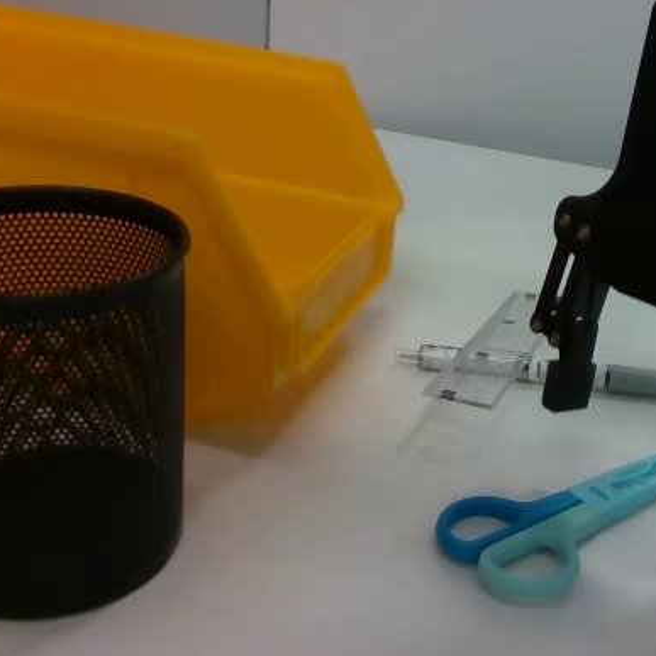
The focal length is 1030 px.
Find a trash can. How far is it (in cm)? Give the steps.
Position in the image: (63, 273)
Endpoints: (69, 189), (69, 612)
Span in the image = 612 - 189 = 423 px
Actual span ≈ 12.9 cm
Depth = focal length × actual span / span in the image = 1030 × 12.9 / 423 = 31.4 cm
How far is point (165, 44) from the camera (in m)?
0.479
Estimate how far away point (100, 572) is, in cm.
30.4
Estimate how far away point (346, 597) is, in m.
0.323
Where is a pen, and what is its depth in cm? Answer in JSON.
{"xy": [629, 382], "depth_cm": 46.2}
